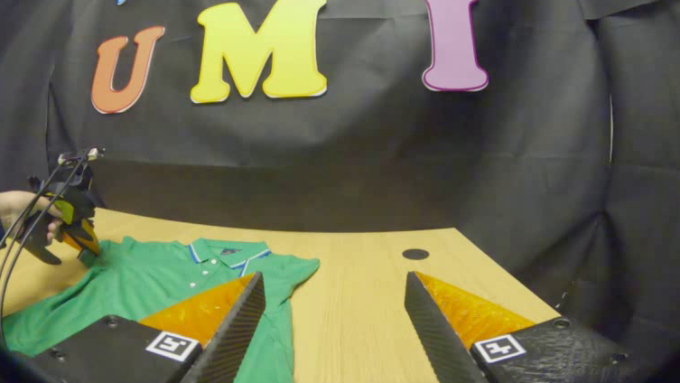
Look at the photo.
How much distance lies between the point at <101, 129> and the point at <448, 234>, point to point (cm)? Approx. 100.9 cm.
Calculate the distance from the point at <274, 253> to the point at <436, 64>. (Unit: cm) Approx. 55.1 cm.
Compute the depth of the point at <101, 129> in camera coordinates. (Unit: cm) Approx. 62.6 cm.
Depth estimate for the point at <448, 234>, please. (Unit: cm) Approx. 63.5 cm.
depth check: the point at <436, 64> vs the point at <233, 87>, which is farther The point at <233, 87>.
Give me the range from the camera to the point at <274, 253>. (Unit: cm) Approx. 56.0 cm.
